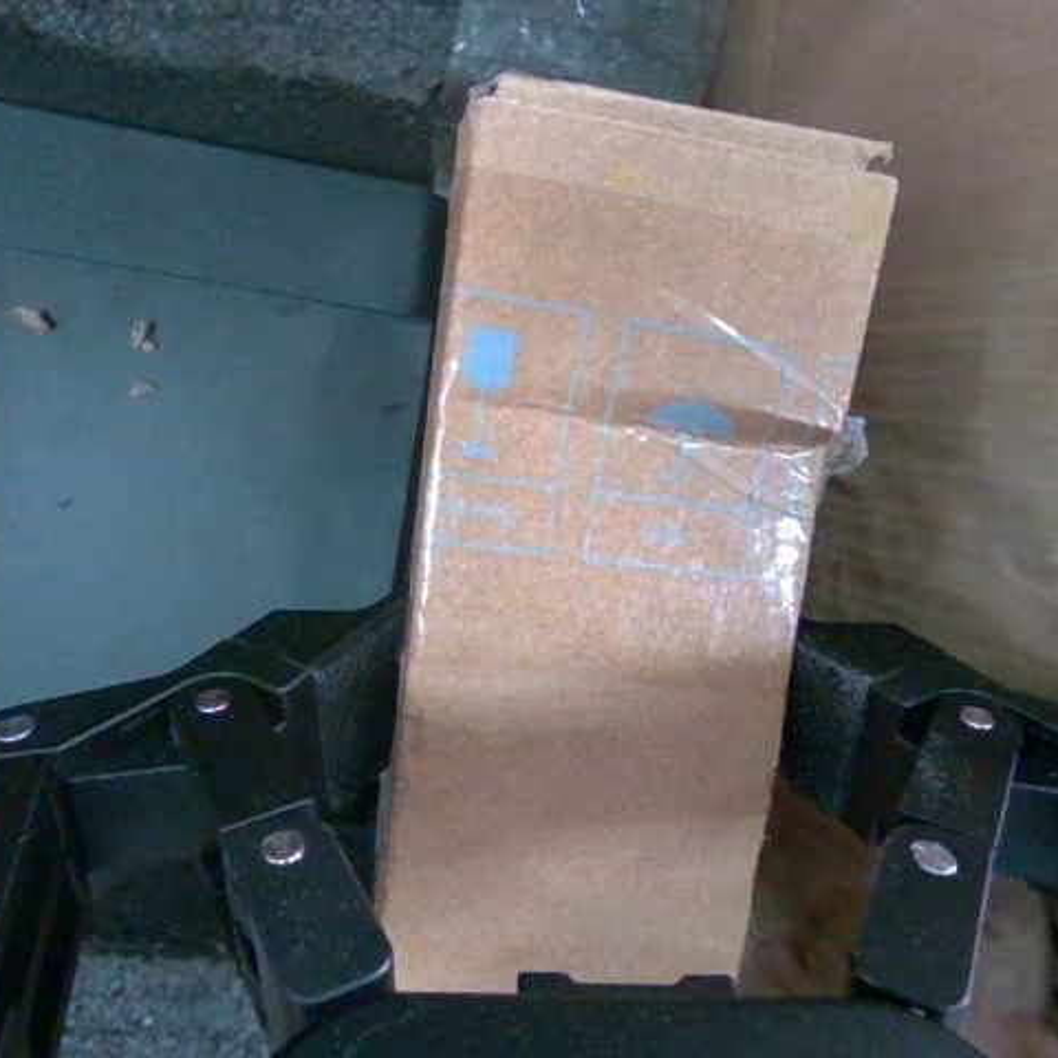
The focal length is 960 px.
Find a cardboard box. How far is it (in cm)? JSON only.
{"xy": [668, 230], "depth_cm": 11.6}
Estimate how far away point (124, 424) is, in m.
0.31
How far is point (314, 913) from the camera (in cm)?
7.9
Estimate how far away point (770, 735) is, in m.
0.13
